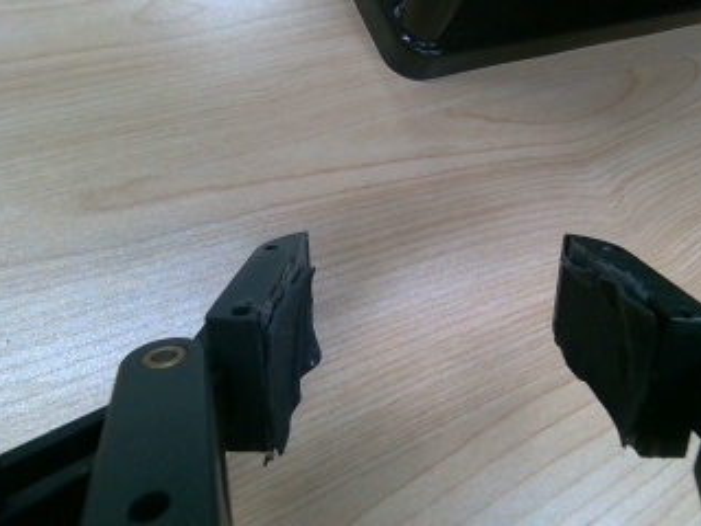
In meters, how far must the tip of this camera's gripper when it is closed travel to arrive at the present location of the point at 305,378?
0.04

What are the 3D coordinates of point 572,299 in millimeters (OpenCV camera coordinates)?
(44, 7, 91)

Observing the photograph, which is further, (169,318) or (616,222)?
(616,222)

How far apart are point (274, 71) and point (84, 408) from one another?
0.11 meters

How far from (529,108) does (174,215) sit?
5.18 inches

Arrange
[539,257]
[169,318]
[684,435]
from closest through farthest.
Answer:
[684,435]
[169,318]
[539,257]

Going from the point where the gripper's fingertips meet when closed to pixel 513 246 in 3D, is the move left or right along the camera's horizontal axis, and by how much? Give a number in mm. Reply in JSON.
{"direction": "right", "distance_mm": 36}

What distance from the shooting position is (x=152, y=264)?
0.419 feet

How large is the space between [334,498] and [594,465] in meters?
0.08

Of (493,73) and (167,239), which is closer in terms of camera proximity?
(167,239)

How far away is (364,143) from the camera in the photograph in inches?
6.06

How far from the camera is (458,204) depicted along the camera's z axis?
0.15 m

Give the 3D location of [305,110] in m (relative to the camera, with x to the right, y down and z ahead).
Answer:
(-0.014, -0.048, 0.153)

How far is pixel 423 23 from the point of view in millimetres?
152

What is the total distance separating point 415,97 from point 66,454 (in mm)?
143

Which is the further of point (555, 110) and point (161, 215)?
point (555, 110)

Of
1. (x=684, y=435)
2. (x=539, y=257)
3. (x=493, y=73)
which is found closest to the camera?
(x=684, y=435)

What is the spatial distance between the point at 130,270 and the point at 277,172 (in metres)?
0.05

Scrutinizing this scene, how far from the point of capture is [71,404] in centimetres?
11.4

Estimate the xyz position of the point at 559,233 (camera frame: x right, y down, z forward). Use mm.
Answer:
(73, -10, 161)

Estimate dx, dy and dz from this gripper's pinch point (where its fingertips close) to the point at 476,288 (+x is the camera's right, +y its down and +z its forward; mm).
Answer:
(21, 6, 37)

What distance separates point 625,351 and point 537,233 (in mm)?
89

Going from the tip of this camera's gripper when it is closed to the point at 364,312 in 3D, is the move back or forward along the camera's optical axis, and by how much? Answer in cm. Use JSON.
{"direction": "forward", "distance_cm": 2.6}

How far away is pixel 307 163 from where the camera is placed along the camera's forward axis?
5.79 inches

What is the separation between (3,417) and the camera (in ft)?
0.36

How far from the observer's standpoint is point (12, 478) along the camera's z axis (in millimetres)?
62

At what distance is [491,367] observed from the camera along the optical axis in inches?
5.52
